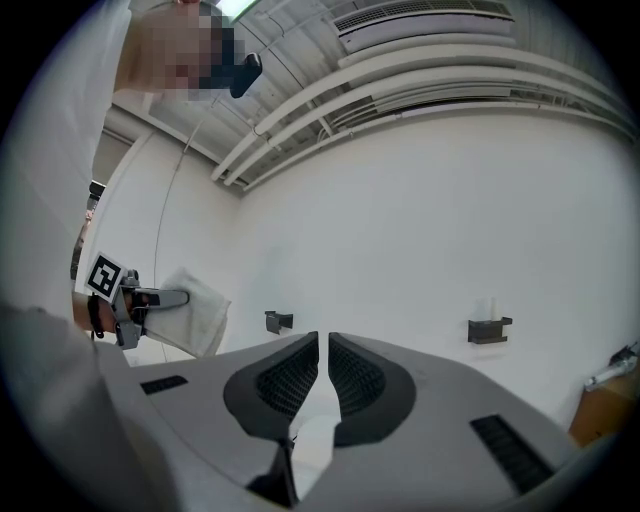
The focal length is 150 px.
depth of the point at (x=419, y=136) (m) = 0.862
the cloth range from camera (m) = 0.259
